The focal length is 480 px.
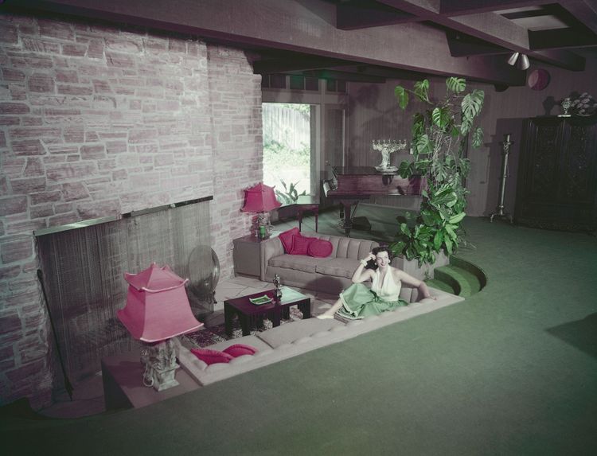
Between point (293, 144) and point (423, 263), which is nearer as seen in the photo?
point (423, 263)

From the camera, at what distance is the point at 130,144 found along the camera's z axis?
5332 millimetres

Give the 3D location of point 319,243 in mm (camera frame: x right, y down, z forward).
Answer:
(322, 243, 7297)

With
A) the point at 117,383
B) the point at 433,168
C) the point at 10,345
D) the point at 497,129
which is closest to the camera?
the point at 117,383

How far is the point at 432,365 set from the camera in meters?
3.74

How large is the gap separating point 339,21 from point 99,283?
12.0 ft

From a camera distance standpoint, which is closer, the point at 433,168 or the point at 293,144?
the point at 433,168

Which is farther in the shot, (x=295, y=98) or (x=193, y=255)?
(x=295, y=98)

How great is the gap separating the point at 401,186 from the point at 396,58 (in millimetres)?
3676

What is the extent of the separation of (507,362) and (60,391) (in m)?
4.24

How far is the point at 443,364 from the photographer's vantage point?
3.76 m

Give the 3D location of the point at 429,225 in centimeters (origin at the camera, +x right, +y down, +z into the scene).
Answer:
(185, -3, 678)

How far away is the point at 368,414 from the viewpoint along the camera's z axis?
3117 mm

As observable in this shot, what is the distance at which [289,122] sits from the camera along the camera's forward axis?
10688 mm

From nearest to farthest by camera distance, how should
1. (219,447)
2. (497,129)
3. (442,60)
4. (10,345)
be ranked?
(219,447) < (10,345) < (442,60) < (497,129)

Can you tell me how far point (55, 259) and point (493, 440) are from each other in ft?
13.5

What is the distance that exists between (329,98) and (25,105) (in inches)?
314

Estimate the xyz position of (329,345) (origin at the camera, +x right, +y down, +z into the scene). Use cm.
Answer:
(26, 100, 405)

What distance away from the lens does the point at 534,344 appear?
13.8ft

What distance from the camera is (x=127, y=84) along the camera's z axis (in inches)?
205

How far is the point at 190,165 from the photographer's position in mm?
6297

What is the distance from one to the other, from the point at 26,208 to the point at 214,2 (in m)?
2.49

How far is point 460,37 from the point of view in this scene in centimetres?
598
